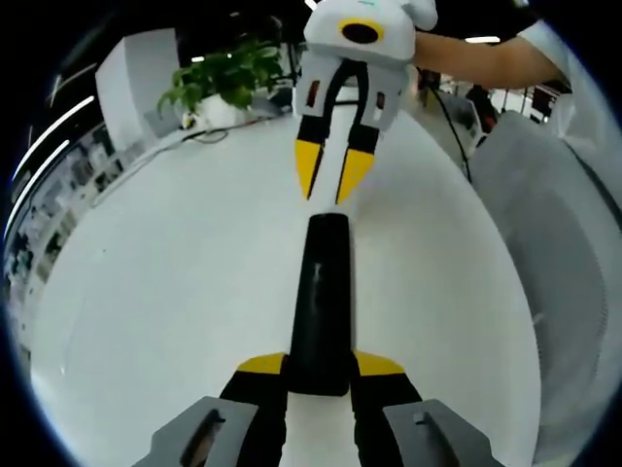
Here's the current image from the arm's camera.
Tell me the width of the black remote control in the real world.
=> 0.038 m
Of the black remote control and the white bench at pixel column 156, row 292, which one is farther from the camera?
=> the white bench
